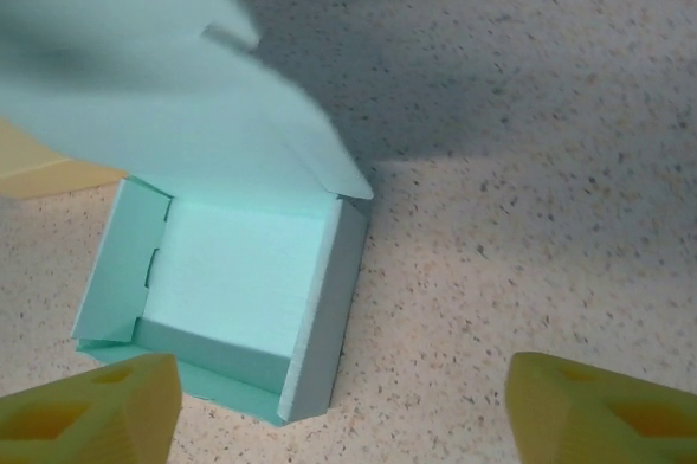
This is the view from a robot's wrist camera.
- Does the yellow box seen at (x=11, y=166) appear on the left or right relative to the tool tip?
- Left.
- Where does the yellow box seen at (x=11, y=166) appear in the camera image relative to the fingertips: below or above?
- Above.
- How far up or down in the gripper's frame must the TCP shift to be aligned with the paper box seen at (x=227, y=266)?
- 8.7 centimetres down.
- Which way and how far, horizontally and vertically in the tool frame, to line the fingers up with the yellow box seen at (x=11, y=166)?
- 24.2 centimetres to the left, then 5.3 centimetres down.
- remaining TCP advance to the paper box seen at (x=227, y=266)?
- 16.7 centimetres.
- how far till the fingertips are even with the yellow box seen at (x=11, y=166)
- 24.7 centimetres.
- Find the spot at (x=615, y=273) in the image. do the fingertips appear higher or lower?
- Lower.
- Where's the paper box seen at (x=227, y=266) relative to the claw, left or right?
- Left.
